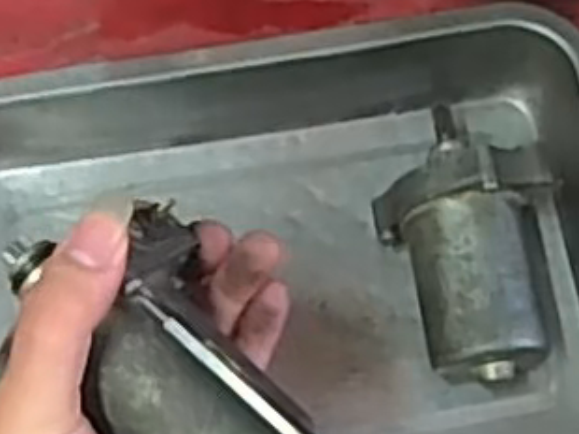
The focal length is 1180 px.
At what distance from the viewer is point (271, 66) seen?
0.513 metres

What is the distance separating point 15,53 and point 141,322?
271mm

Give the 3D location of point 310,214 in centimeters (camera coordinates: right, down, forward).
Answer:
(1.0, -0.1, 53.3)

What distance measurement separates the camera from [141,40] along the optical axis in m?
0.574

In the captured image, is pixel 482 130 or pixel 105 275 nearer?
pixel 105 275

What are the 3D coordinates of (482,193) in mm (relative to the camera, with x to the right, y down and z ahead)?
(78, -9, 473)

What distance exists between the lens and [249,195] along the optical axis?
53.4 cm

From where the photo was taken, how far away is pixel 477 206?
1.555ft

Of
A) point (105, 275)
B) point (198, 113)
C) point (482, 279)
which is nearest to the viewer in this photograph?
point (105, 275)

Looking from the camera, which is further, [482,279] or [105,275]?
[482,279]

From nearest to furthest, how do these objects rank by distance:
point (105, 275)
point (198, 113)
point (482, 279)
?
point (105, 275), point (482, 279), point (198, 113)

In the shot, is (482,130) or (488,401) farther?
(482,130)

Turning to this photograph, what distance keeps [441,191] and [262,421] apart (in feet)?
0.557

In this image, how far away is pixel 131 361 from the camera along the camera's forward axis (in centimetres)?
33.7

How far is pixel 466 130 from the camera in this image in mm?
542

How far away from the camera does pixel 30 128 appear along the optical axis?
1.754 ft

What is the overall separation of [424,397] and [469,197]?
0.289ft

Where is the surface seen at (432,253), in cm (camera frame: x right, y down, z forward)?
(5.8, 1.5, 47.3)

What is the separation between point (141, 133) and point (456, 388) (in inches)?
7.12

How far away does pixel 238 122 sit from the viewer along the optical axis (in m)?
0.536

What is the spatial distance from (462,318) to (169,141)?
16.4 cm

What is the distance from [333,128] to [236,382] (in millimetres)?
230

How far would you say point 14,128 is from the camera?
0.532 m
